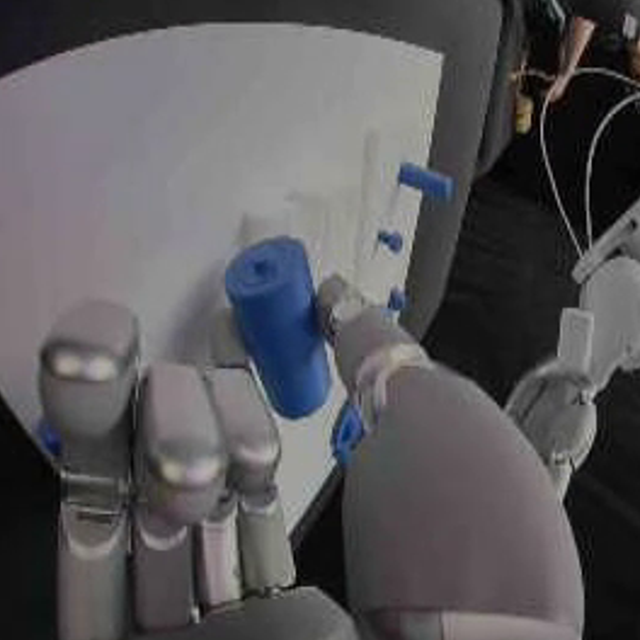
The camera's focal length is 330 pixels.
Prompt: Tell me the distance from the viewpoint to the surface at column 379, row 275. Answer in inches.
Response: ~12.4 inches

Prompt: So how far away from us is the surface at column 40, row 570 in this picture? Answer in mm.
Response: ~91 millimeters

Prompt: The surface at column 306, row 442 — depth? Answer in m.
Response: ~0.312 meters

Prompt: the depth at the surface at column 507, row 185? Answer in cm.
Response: ~249.7 centimeters

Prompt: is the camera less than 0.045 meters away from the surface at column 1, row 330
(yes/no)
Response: no

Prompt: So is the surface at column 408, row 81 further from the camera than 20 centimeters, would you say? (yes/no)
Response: yes

